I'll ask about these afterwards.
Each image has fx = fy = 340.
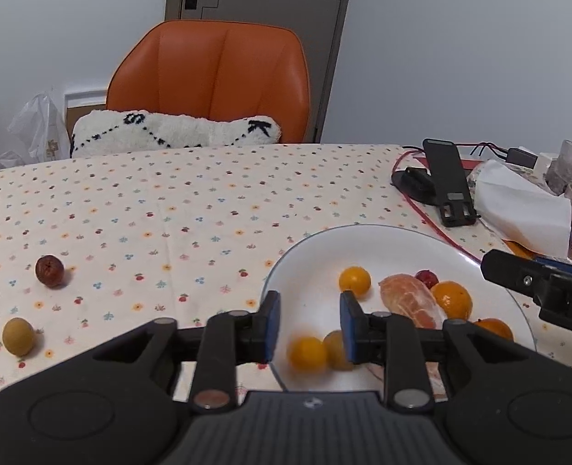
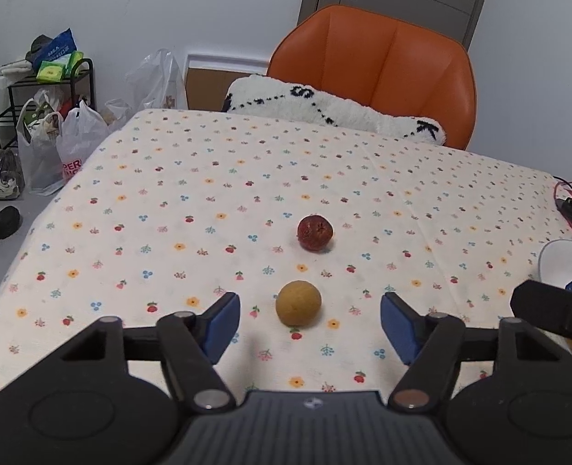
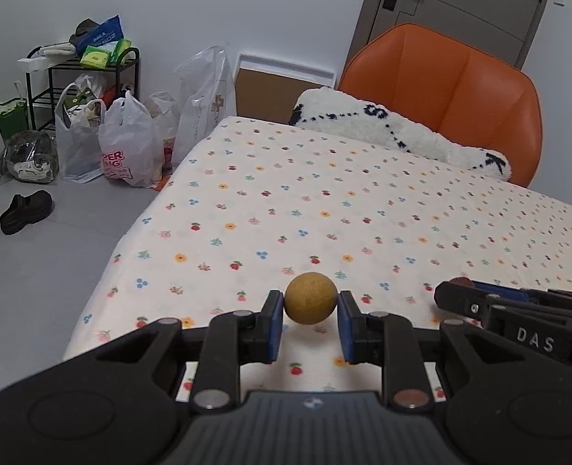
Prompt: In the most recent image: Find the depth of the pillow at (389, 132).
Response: It's about 63.9 cm away.

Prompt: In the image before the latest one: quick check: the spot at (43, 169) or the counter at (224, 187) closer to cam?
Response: The counter at (224, 187), I think.

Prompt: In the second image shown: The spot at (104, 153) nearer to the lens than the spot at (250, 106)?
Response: yes

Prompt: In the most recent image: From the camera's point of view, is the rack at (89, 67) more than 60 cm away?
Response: yes

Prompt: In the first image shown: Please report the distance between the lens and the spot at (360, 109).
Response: Close to 150.6 cm.

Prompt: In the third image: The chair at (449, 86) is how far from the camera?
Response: Looks like 67.1 cm.

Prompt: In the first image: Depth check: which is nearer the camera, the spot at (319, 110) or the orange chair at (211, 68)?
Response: The nearer one is the orange chair at (211, 68).

